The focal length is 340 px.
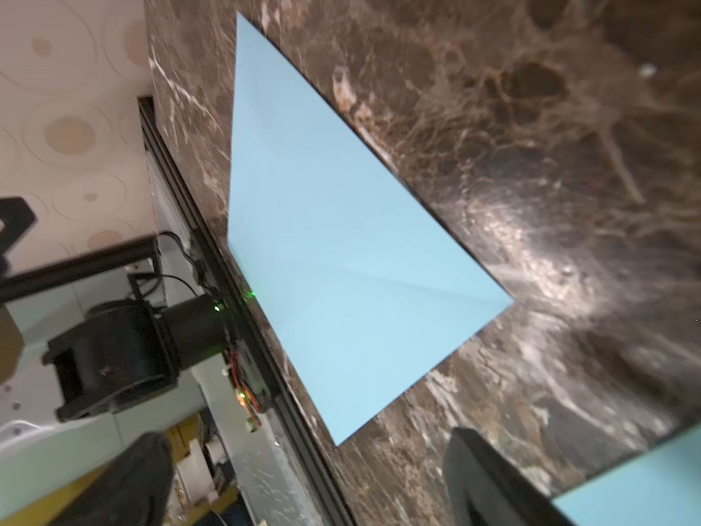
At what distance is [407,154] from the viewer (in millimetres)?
127

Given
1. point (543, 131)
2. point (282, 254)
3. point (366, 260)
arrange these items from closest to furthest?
point (543, 131), point (366, 260), point (282, 254)

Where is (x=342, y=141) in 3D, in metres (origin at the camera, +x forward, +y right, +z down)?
(0.149, -0.004, -0.049)

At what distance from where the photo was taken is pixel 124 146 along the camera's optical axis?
46.6 centimetres

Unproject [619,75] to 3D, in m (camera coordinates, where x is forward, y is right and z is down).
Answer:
(0.080, 0.056, -0.037)

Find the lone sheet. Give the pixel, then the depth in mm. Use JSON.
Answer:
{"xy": [340, 245], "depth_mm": 172}

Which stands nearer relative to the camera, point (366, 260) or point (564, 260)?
point (564, 260)

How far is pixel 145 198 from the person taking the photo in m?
0.56

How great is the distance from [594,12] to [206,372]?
0.68 metres

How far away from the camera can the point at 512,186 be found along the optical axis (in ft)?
0.34

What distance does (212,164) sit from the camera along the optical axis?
0.936 feet

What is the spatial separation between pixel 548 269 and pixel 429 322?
0.05 m

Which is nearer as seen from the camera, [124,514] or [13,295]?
[124,514]

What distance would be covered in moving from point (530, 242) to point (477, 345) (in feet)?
0.14

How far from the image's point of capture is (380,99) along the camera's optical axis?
12.8 centimetres

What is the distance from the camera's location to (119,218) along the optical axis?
1.823 ft

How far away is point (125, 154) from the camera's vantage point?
1.563ft

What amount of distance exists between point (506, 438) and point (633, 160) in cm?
9.4
